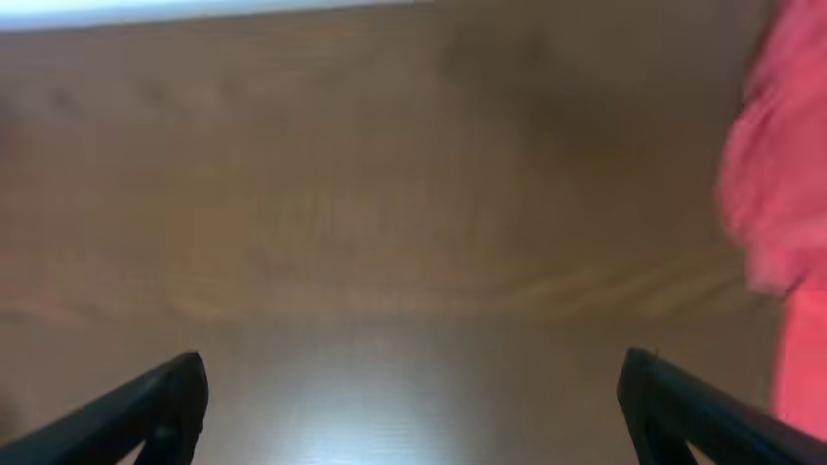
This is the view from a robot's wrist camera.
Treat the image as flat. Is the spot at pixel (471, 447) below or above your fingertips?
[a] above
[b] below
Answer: [b]
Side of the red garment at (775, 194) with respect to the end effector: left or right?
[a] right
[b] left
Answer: [a]
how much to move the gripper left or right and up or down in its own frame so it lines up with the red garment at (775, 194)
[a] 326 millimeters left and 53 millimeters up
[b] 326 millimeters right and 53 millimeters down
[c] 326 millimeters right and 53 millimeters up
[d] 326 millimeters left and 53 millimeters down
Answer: [b]
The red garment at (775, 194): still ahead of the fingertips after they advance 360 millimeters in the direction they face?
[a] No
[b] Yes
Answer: [a]
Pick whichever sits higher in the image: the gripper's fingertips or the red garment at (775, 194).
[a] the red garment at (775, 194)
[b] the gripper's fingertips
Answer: [a]
